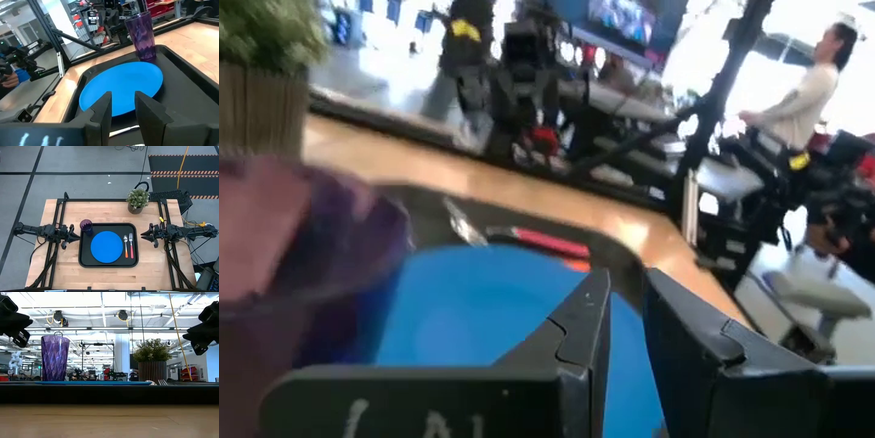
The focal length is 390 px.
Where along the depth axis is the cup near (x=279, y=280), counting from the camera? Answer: 0.148 m
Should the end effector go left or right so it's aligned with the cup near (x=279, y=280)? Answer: left
